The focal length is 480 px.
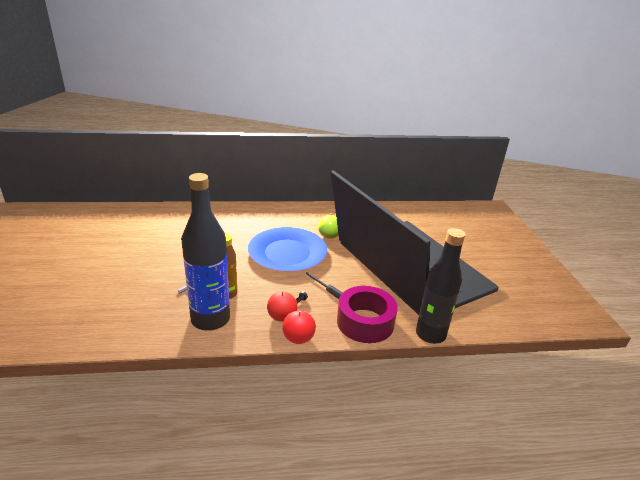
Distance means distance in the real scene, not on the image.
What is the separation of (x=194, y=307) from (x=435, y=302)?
17.33 inches

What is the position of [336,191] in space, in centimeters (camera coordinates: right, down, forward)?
(3.7, -11.0, 107.4)

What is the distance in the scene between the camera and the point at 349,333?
90.0cm

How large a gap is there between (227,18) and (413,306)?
3.35 m

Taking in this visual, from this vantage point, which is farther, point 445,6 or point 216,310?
point 445,6

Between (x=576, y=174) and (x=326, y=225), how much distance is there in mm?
2955

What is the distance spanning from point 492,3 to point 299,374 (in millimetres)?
2762

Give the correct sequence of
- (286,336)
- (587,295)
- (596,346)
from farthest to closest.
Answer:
(587,295)
(596,346)
(286,336)

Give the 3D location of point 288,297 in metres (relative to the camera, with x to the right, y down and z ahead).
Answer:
(-0.061, 0.110, 0.913)

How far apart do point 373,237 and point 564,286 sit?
1.533 ft

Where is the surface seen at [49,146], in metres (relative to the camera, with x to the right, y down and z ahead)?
(-0.722, -0.250, 1.269)

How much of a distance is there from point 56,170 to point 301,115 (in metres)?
2.76

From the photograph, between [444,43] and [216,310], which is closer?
[216,310]

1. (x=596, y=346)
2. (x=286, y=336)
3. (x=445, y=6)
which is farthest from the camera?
(x=445, y=6)

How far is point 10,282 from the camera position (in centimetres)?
98.3

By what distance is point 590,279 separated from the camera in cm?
233.5

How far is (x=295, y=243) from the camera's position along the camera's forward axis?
116.4cm

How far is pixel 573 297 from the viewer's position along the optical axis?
1.05 m

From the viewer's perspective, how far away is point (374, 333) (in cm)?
88.5

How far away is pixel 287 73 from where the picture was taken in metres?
3.73

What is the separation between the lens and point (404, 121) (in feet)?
12.07

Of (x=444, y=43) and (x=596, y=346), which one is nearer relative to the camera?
(x=596, y=346)

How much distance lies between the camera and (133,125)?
3731mm
